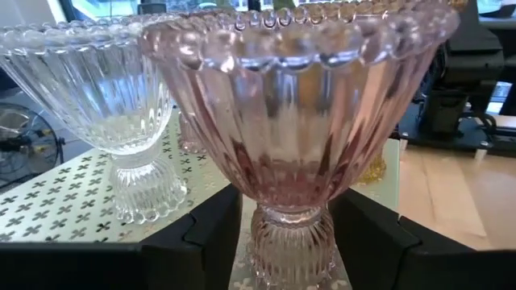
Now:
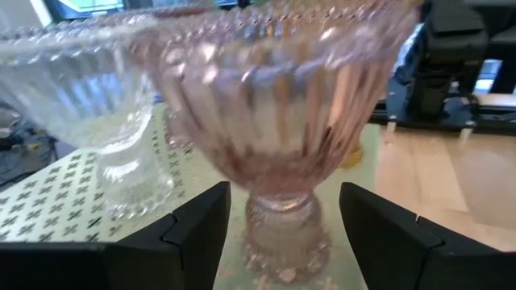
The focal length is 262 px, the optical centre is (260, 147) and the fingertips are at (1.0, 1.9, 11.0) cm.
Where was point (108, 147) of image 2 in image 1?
[125, 147]
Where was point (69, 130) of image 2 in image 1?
[90, 128]
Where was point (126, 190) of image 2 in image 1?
[140, 194]
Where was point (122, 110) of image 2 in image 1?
[146, 110]
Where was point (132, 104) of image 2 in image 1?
[155, 104]
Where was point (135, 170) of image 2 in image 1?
[150, 173]
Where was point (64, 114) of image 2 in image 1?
[88, 112]
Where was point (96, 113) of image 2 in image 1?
[119, 111]
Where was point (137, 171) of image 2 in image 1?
[151, 174]
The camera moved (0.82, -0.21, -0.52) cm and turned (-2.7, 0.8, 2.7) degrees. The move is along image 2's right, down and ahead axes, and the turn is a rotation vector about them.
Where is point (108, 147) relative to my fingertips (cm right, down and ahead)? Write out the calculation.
Match in image 1: (125, 147)
Lens distortion: small
With the camera's turn undone = (125, 147) rotated by (2.7, -0.8, -2.7) degrees = (120, 141)
Disparity in x = 120 − 108 = 12 px
Pixels from centre = 120 − 260 = -140 px
Depth = (focal length × move right − pixels from centre × move ahead) ÷ disparity = (262 × 0.82 − (-140) × (-0.52)) ÷ 12 = (214.84 − 72.8) ÷ 12 = 142.04 ÷ 12 = 11.8 cm
Right of the camera = (x − centre x) × depth ÷ focal length = (108 − 260) × 11.8 ÷ 262 = -6.8 cm
Down from the camera = (y − centre y) × depth ÷ focal length = (147 − 147) × 11.8 ÷ 262 = 0.0 cm
Offset = (right, down, depth) − fingertips = (-6.8, 0.0, 11.8) − (1.0, 1.9, 11.0) = (-7.8, -1.9, 0.8) cm
Would the fingertips close on that exact spot? no
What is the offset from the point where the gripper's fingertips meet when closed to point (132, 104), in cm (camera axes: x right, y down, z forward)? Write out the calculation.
Match in image 1: (155, 104)
Lens distortion: small
With the camera's turn undone = (155, 104) rotated by (2.7, -0.8, -2.7) degrees = (148, 96)
Disparity in x = 148 − 132 = 16 px
Pixels from centre = 148 − 260 = -112 px
Depth = (focal length × move right − pixels from centre × move ahead) ÷ disparity = (262 × 0.82 − (-112) × (-0.52)) ÷ 16 = (214.84 − 58.24) ÷ 16 = 156.6 ÷ 16 = 9.8 cm
Right of the camera = (x − centre x) × depth ÷ focal length = (132 − 260) × 9.8 ÷ 262 = -4.8 cm
Down from the camera = (y − centre y) × depth ÷ focal length = (104 − 147) × 9.8 ÷ 262 = -1.6 cm
Offset = (right, down, depth) − fingertips = (-4.8, -1.6, 9.8) − (1.0, 1.9, 11.0) = (-5.8, -3.5, -1.2) cm
Would the fingertips close on that exact spot? no
